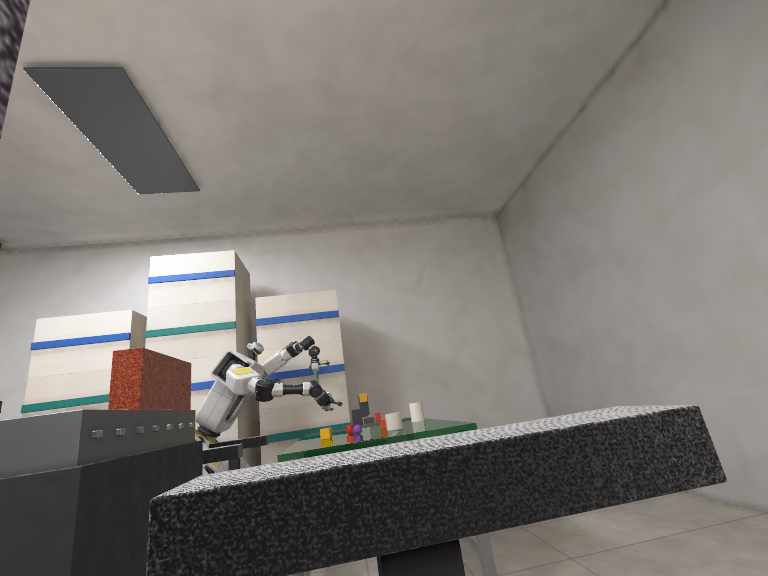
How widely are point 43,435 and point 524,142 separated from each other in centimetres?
375.2

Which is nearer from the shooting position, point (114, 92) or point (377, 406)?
point (114, 92)

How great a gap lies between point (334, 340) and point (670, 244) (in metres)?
2.583

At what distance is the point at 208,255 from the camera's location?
10.917 ft

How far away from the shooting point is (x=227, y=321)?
315.9cm

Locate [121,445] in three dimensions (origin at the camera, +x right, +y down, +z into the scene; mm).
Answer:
(-638, 383, 886)

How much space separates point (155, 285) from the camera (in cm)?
318.6

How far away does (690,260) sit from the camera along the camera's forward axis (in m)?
2.299

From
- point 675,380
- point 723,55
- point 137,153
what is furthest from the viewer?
point 137,153

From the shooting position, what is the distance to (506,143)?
3.406 metres

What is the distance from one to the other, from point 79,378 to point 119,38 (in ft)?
8.071

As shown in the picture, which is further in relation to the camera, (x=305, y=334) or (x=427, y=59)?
(x=305, y=334)

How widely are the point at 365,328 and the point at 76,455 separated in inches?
134.08

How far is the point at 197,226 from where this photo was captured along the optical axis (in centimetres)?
402.1

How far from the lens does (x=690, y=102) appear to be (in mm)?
2205

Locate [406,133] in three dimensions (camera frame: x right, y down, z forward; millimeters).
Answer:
(191, -1310, 3089)

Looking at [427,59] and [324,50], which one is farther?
[427,59]

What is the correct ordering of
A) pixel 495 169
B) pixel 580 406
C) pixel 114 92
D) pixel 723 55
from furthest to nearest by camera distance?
pixel 495 169 → pixel 580 406 → pixel 114 92 → pixel 723 55

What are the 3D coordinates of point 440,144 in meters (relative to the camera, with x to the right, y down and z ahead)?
(0.510, -1.295, 3.287)

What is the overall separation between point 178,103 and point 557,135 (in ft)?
10.376

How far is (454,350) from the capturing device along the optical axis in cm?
415.3

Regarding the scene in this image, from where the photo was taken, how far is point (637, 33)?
2.480 metres

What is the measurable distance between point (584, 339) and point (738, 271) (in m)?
1.423
